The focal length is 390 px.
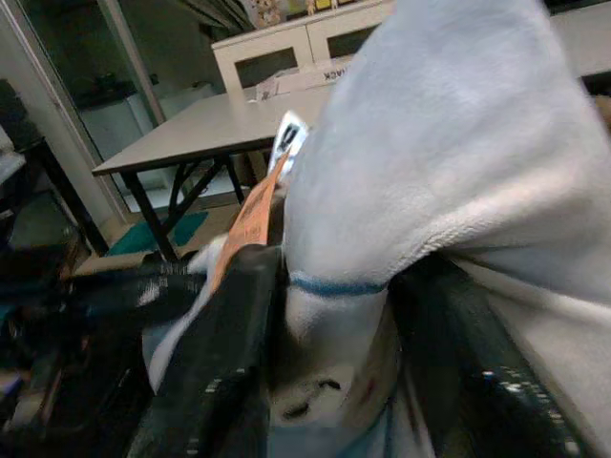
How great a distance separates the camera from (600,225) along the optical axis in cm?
7.4

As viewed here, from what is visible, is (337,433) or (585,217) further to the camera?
(337,433)

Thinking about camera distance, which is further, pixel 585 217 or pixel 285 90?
pixel 285 90

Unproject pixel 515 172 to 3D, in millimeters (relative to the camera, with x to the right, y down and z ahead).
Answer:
(38, -9, 68)

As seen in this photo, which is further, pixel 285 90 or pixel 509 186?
pixel 285 90

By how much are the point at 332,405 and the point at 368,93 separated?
70 millimetres

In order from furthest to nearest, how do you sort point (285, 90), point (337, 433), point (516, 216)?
1. point (285, 90)
2. point (337, 433)
3. point (516, 216)

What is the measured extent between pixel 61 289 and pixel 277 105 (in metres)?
0.867

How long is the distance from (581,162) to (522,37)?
0.026 meters

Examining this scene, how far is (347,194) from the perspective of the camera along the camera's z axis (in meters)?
0.071

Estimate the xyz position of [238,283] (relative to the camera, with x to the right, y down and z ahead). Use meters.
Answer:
(-0.012, 0.011, 0.072)

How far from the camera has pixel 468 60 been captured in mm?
73

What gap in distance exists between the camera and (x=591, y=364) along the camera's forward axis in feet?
0.269

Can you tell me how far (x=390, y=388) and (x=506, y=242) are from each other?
4.7 cm

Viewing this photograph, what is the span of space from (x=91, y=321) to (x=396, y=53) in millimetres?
175

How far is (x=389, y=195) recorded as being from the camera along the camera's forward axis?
70 mm

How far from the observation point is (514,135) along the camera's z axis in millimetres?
69

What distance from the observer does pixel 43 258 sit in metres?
0.171

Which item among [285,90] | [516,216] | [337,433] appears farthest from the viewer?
[285,90]

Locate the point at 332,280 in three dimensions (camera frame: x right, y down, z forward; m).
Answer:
(0.006, 0.010, 0.071)

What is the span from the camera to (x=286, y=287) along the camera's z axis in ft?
0.256

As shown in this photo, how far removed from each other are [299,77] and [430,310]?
102.3 centimetres

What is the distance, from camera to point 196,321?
0.067 m
